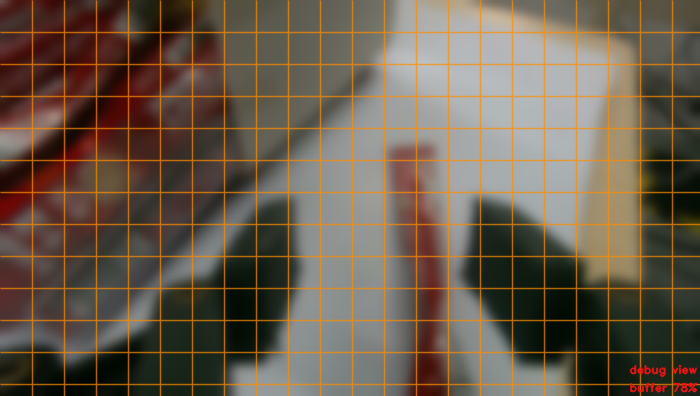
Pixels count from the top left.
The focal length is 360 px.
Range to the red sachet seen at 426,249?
Somewhere near 6.1 in.
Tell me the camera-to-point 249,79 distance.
Maybe 5.7 in.
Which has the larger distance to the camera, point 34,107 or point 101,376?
Point 34,107 is further.
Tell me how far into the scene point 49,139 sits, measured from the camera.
4.5 in, roughly.
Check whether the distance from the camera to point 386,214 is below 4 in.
No
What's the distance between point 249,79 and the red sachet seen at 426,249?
Looks like 4.0 in.
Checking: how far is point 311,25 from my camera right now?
Point 311,25 sits about 6.6 in away.
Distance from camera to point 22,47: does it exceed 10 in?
No
